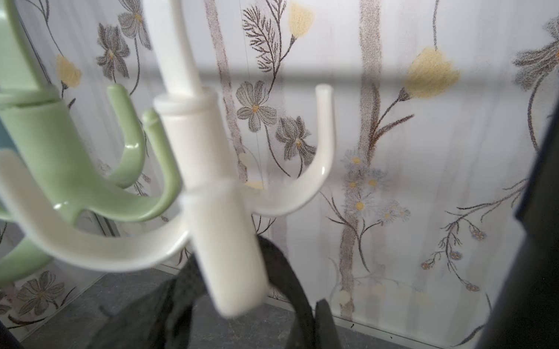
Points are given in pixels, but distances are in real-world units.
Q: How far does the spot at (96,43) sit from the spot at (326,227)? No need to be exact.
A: 66 centimeters or so.
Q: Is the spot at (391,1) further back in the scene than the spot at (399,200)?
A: No
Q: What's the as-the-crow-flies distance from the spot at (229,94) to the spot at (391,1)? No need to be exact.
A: About 34 centimeters, straight-line.
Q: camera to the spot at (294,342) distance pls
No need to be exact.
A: Depth: 7 centimeters.
